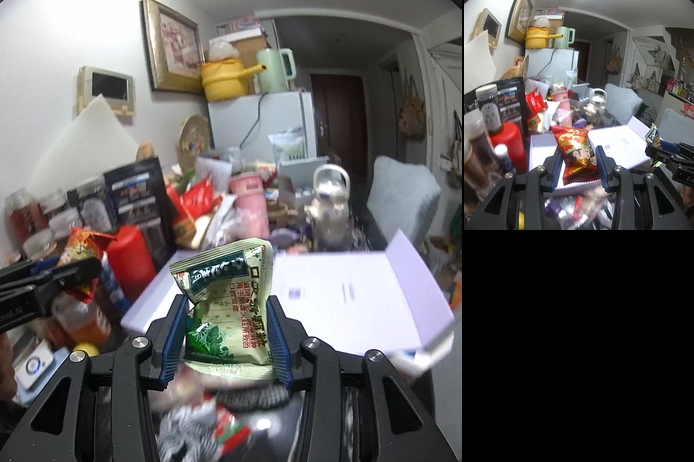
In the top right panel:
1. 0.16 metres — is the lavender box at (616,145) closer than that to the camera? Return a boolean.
false
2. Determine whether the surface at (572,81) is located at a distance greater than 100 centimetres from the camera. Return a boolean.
false
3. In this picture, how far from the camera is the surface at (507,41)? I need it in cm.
approximately 50.8 centimetres
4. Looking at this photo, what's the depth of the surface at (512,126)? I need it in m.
approximately 0.261 metres
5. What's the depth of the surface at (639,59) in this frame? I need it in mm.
approximately 1781 millimetres
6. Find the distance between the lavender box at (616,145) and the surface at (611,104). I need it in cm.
approximately 55.6 centimetres
